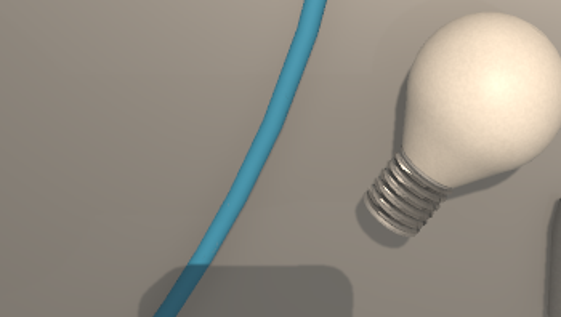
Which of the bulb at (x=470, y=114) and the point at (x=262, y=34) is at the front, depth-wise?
The bulb at (x=470, y=114).
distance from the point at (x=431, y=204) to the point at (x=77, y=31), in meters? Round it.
0.10 m.
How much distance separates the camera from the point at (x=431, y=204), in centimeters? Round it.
21 cm.
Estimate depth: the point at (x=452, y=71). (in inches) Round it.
7 in.
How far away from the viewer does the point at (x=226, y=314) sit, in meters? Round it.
0.26 m.
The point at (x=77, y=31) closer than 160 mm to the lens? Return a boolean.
False
